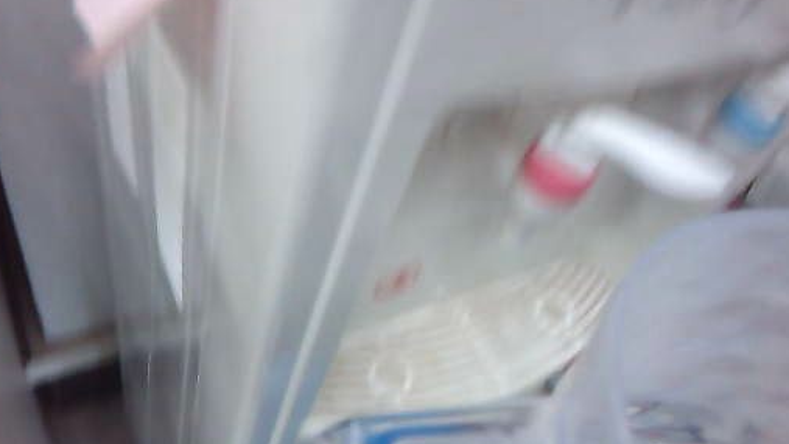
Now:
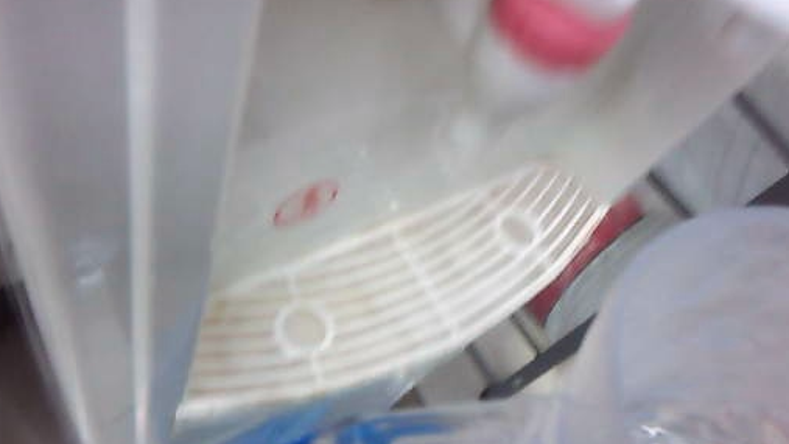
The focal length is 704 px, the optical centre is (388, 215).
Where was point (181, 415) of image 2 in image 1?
[303, 432]
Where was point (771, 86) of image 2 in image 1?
[774, 200]
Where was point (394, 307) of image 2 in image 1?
[457, 364]
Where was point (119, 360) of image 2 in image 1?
[286, 373]
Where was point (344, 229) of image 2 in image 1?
[421, 303]
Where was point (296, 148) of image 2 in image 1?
[396, 242]
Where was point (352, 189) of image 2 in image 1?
[429, 272]
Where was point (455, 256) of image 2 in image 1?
[503, 327]
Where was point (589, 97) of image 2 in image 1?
[605, 209]
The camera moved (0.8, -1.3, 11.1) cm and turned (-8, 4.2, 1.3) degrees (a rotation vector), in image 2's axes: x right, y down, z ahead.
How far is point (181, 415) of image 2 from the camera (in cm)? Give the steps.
Match in image 1: (303, 432)
Lens distortion: small
Without the rotation = (303, 432) rotated by (8, -4.2, -1.3) degrees = (257, 332)
Parallax in y = 332 - 415 = -83 px
Pixels from centre = 332 - 215 = 117 px
Depth = (focal length × move down - pixels from centre × move ahead) / parallax = (704 × (-1.3) - 117 × 11.1) / (-83) = (-915.2 - 1298.7) / (-83) = -2213.9 / (-83) = 26.7 cm
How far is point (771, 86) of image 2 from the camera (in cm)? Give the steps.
Match in image 1: (774, 200)
Lens distortion: small
Without the rotation = (774, 200) rotated by (8, -4.2, -1.3) degrees = (712, 95)
Parallax in x = 712 - 771 = -59 px
Pixels from centre = 712 - 388 = 324 px
Depth = (focal length × move right - pixels from centre × move ahead) / parallax = (704 × 0.8 - 324 × 11.1) / (-59) = (563.2 - 3596.4) / (-59) = -3033.2 / (-59) = 51.4 cm
